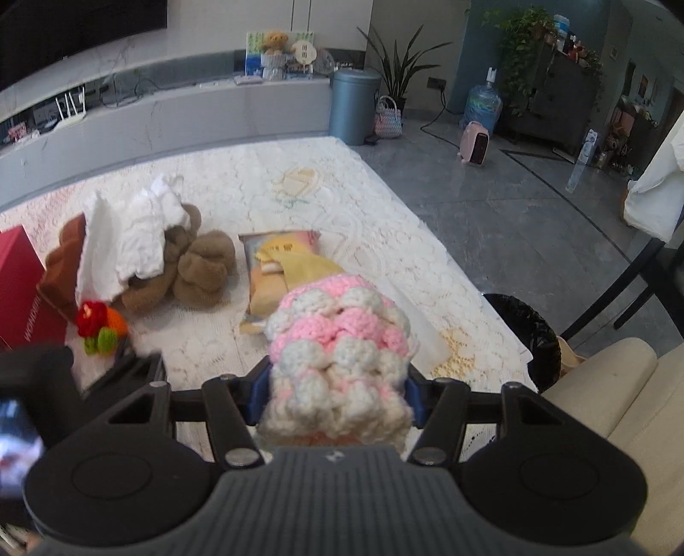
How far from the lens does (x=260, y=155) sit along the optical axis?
0.49 m

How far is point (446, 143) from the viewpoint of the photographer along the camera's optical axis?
1.70 metres

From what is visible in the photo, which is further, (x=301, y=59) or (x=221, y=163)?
(x=301, y=59)

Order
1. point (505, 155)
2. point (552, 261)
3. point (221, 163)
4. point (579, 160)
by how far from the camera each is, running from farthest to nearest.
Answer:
point (579, 160)
point (505, 155)
point (552, 261)
point (221, 163)

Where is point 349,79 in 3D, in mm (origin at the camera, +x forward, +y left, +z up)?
(1267, -54, 965)

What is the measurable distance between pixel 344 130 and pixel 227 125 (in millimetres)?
591

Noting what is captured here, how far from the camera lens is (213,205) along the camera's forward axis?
37.8cm

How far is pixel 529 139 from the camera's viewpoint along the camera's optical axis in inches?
86.81

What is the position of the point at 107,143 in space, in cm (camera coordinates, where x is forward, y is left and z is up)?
(115.7, 113.6, 70.9)

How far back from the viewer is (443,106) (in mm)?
1966

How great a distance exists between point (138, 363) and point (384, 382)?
0.560 feet

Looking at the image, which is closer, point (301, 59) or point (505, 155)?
point (301, 59)

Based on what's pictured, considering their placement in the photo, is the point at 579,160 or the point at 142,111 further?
the point at 579,160

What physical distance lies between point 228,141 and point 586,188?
242.7cm

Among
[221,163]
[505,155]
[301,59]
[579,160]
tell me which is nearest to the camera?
[221,163]

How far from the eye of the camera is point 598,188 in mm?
1845

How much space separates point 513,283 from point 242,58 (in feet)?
5.48

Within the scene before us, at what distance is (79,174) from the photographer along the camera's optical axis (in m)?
1.17

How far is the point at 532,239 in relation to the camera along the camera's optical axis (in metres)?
1.12

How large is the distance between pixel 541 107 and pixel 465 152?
116.7 centimetres

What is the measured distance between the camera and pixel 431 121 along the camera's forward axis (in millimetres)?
1991

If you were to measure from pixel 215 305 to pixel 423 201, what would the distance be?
1071 mm

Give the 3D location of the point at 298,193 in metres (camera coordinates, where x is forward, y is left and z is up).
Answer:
(0.413, 0.053, 0.124)
